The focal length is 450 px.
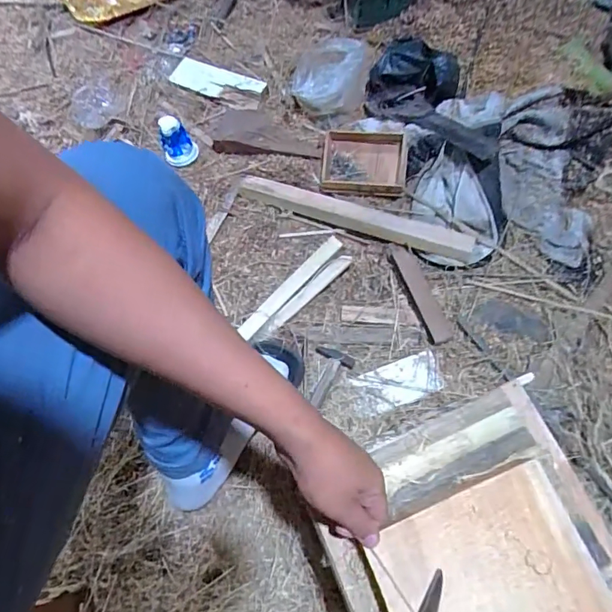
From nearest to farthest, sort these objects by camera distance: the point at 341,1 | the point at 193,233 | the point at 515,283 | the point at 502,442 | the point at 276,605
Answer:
the point at 193,233 → the point at 502,442 → the point at 276,605 → the point at 515,283 → the point at 341,1

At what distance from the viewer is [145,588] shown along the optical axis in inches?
24.70

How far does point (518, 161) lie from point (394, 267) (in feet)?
1.113

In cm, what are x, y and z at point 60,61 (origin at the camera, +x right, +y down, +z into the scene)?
(-56.3, -56.1, 103.5)

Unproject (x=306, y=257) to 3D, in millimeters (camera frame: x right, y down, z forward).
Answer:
(2, -92, 859)

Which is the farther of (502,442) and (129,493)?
(129,493)

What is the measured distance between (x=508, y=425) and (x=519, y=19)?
100.0 centimetres

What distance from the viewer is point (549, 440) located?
499mm

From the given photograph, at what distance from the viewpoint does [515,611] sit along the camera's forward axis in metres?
0.399

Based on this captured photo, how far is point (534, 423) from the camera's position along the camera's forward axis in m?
0.503

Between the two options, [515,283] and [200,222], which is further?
[515,283]

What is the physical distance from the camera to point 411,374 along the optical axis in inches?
29.87

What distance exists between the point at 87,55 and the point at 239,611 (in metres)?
1.188

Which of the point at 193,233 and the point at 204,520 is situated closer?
the point at 193,233

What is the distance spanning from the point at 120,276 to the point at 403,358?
0.575 m

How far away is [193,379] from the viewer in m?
0.318

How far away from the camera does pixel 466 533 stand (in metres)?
0.420

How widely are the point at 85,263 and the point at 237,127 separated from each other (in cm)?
76.0

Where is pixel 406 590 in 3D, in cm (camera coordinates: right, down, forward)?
(9.1, 25.6, 40.5)

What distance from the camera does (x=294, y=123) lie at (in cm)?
95.8

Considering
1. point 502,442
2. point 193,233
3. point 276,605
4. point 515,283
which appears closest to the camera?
point 193,233

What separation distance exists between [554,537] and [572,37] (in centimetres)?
107.6

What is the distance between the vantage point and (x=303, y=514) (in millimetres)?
637
